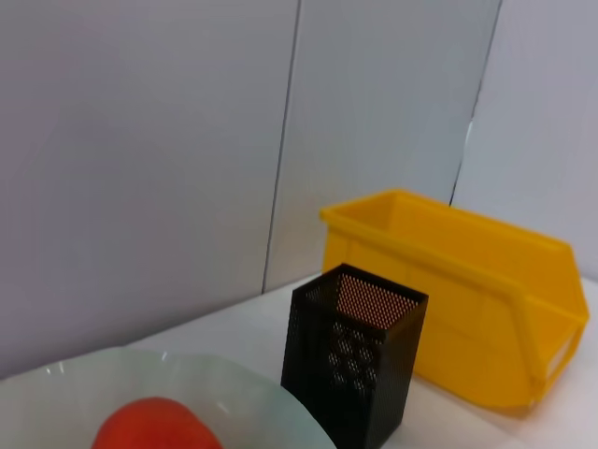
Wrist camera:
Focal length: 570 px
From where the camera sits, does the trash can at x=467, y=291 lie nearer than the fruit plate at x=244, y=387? No.
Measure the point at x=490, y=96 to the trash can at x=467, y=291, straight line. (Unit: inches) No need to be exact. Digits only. 18
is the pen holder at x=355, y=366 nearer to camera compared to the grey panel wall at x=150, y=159 Yes.
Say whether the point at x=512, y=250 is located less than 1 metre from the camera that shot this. Yes.
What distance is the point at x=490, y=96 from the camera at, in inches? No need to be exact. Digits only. 32
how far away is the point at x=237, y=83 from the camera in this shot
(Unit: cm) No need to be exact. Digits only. 49
